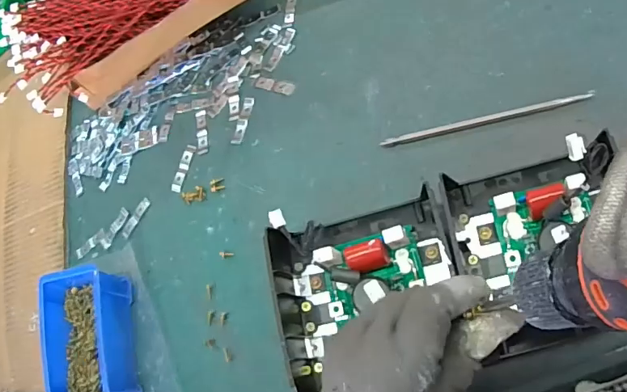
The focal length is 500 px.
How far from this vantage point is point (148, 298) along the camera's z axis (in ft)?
1.539

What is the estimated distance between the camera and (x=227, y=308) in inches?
17.27

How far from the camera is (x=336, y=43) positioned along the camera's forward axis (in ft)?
1.558

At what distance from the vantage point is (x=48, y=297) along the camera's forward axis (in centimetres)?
46.4

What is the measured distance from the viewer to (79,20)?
0.472 metres

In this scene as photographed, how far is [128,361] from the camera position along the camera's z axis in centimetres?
45.0

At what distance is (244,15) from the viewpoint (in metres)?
0.529
